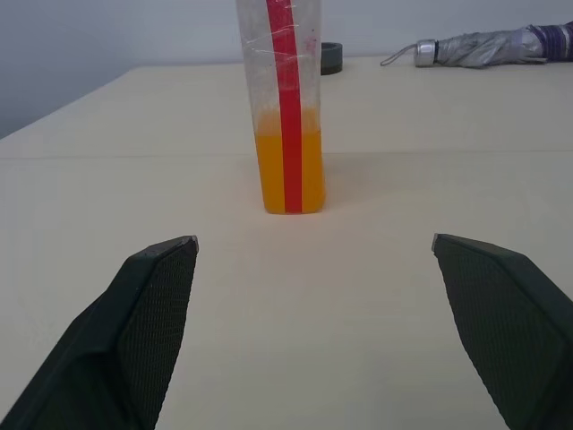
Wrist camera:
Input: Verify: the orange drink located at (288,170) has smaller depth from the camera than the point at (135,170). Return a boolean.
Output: True
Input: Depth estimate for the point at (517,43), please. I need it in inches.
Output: 18.9 in.
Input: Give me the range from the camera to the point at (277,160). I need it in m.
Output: 0.215 m.
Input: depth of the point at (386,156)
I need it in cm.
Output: 29.7 cm.
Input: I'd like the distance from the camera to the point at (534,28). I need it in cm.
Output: 48.0 cm.
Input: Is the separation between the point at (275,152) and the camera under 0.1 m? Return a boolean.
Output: False
